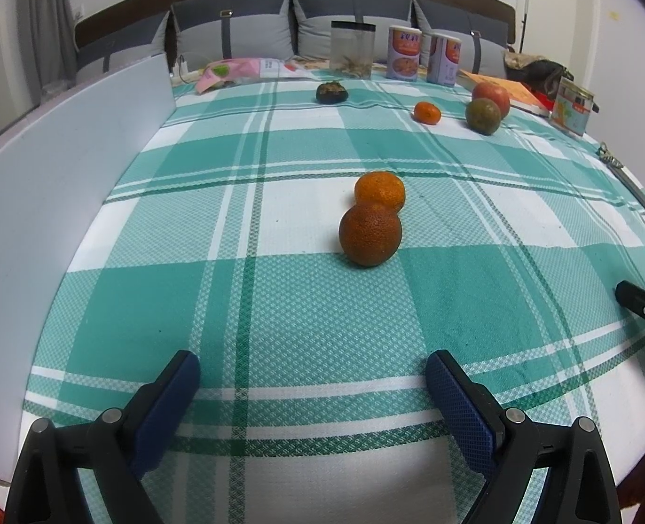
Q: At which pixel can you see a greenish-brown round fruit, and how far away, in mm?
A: (482,116), 284 millimetres
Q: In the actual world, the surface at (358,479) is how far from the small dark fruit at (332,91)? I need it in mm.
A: 383
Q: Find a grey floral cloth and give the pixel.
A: not in the image
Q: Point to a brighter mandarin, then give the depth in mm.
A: (380,190), 162 millimetres
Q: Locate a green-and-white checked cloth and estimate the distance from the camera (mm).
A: (267,302), 132 millimetres
